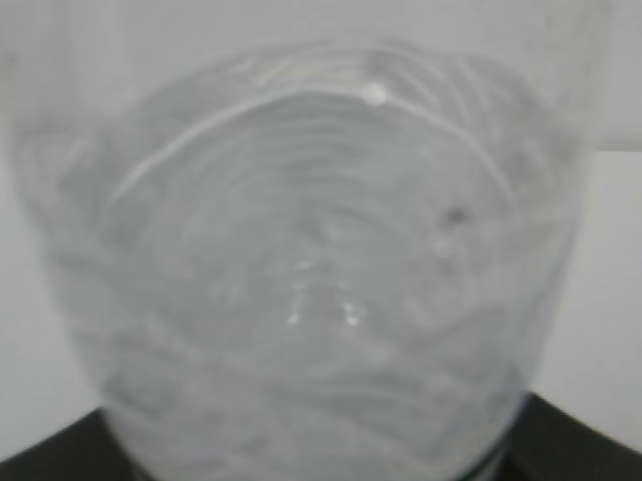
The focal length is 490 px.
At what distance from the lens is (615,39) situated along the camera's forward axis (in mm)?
278

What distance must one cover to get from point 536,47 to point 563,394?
0.21 meters

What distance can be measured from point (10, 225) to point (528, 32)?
0.32m

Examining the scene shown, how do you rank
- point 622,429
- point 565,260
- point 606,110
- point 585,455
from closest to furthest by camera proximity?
point 585,455 → point 622,429 → point 565,260 → point 606,110

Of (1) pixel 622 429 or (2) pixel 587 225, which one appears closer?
(1) pixel 622 429

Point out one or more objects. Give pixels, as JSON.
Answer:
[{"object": "water", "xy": [321, 331]}, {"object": "bottle", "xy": [310, 271]}]

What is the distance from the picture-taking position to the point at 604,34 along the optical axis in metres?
0.28

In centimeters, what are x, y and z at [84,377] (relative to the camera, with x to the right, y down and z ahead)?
(-9.5, 6.2, 19.8)

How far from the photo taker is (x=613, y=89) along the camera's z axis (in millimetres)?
295

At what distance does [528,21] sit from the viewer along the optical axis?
28.7 cm

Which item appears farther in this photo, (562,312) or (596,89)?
(596,89)

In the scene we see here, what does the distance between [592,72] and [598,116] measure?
0.096 ft

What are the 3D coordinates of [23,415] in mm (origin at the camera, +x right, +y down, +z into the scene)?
(-113, 73, 187)

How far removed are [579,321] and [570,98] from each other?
0.17 meters

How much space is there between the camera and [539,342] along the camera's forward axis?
18.8 centimetres

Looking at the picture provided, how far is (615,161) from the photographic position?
27.5 cm

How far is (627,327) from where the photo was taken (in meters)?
0.19

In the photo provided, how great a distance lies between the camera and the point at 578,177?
0.27m
